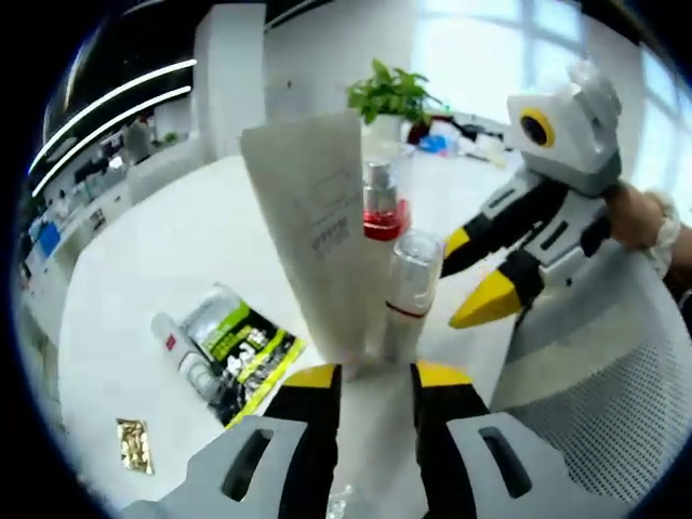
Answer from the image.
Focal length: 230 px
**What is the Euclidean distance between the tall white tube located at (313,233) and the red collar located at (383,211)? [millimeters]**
55 mm.

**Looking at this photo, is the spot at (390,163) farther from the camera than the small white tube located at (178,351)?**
No.

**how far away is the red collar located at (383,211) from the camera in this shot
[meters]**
0.125 m.

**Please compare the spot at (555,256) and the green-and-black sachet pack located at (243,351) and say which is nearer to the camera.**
The spot at (555,256).

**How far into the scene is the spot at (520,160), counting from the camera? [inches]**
36.2 in.

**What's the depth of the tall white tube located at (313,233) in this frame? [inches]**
3.2 in.

